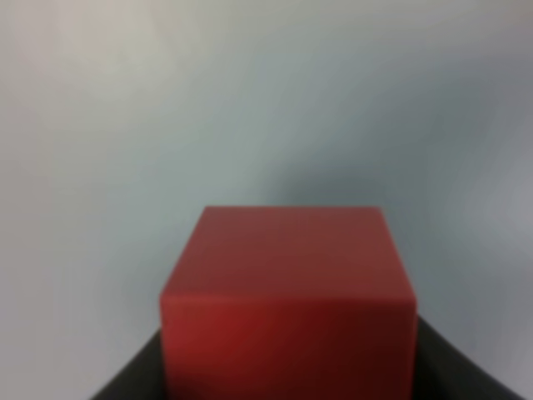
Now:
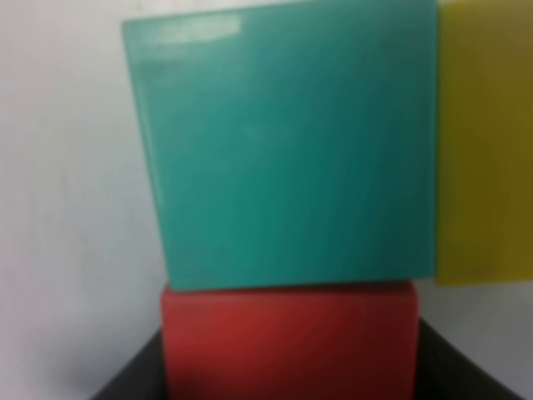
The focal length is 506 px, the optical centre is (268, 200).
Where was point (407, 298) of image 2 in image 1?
moved
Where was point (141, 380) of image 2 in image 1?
on the gripper
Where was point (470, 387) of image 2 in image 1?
on the gripper
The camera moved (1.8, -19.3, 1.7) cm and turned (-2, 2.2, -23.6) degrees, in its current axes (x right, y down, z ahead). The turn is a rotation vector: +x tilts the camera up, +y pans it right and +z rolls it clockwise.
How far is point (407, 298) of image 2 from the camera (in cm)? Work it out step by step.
Match in image 1: it moved, so can't triangulate
Depth: about 8.4 cm
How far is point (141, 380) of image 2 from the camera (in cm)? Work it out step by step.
Match in image 1: it moves with the camera, so can't triangulate
Depth: about 10.1 cm
